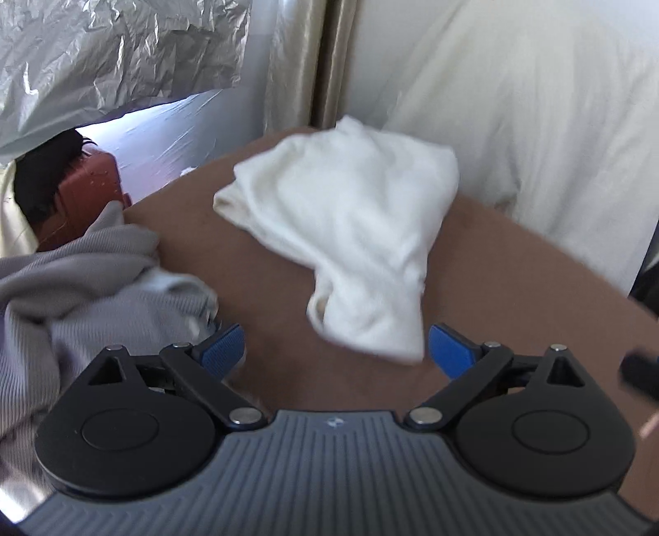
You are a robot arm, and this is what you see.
Tell me whether the spot at pixel (x=153, y=181) is closer to the camera than the spot at pixel (x=193, y=34).

no

depth from camera for the spot at pixel (x=199, y=306)
Measure in m. Use a full sentence.

The z-distance from the camera to the spot at pixel (x=199, y=306) is 0.219 m.

farther from camera: the spot at pixel (x=148, y=412) or the spot at pixel (x=168, y=44)? Use a full sentence.

Out of the spot at pixel (x=148, y=412) and the spot at pixel (x=168, y=44), the one further from the camera is the spot at pixel (x=168, y=44).

